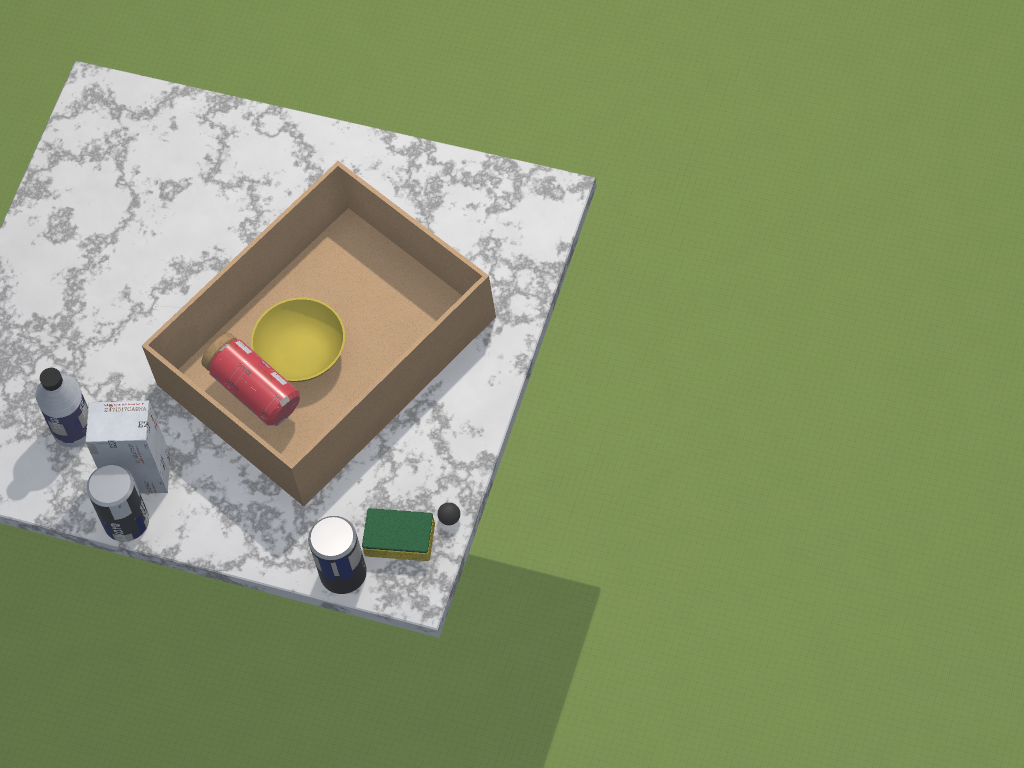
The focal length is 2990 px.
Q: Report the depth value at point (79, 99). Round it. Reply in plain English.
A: Its depth is about 458 cm.
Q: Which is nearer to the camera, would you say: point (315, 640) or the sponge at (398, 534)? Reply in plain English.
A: The nearer one is the sponge at (398, 534).
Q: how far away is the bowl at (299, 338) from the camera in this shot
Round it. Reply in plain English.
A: Looks like 434 cm.
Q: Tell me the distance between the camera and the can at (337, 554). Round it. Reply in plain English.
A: 404 cm from the camera.
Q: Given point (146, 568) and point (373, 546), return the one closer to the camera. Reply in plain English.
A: Point (373, 546) is closer to the camera.
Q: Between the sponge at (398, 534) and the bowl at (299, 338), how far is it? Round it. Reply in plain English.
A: Roughly 37 cm in a straight line.
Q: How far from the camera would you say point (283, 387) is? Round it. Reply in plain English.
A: About 422 cm from the camera.
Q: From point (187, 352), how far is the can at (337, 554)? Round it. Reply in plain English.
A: Roughly 46 cm.
